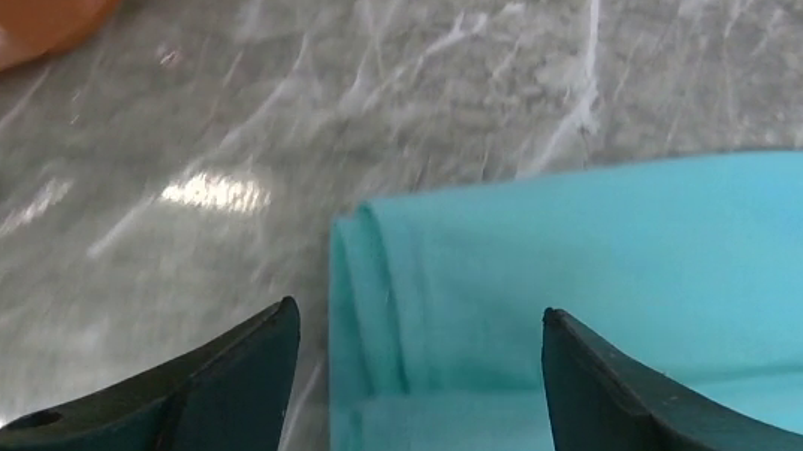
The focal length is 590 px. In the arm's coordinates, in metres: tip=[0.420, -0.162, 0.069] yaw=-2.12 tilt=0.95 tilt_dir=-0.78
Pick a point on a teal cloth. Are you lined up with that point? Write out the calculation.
Teal cloth: at (758, 277)
Going straight down, the gripper lands at: (380, 306)
Gap right in the image ≈ 0.156 m
Gap up in the image ≈ 0.010 m
Image right, in the arm's axes = (cos(yaw), sin(yaw)) = (cos(-2.12), sin(-2.12)) = (-0.522, -0.853)
Image up, in the arm's axes = (-sin(yaw), cos(yaw)) = (0.853, -0.522)
Move = gap right · image right + gap up · image up = 0.156 · (-0.522, -0.853) + 0.010 · (0.853, -0.522) = (-0.073, -0.138) m
Goal = tip + move = (0.420, -0.162) + (-0.073, -0.138) = (0.347, -0.300) m
Length of the move = √((-0.073)² + (-0.138)²) = 0.156 m
Lined up (within 0.02 m)? 0.156 ≥ 0.02, so no
